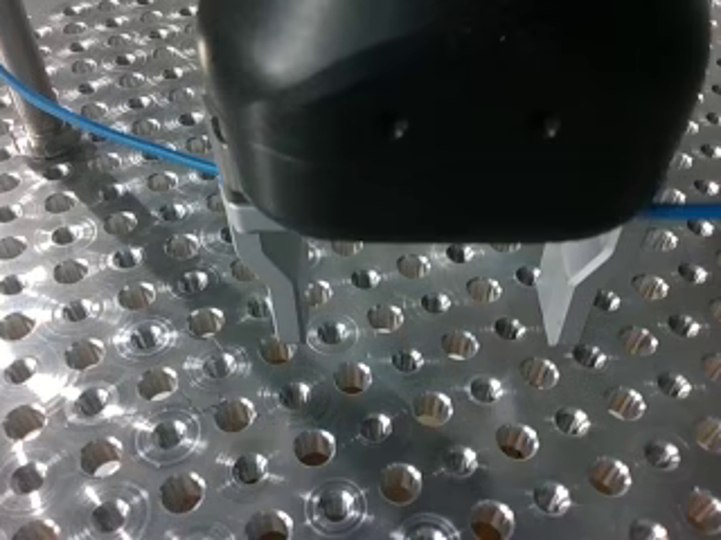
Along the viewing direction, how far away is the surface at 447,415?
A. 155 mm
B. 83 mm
A. 155 mm
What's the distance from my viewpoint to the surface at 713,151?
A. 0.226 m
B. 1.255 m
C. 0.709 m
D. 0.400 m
A. 0.226 m
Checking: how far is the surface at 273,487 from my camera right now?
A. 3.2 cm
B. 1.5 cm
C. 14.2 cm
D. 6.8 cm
C. 14.2 cm
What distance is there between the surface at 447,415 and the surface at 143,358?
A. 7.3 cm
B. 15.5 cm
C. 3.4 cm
A. 7.3 cm
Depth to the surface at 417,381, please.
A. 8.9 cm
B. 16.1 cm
B. 16.1 cm
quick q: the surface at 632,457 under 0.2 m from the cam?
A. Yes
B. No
A. Yes
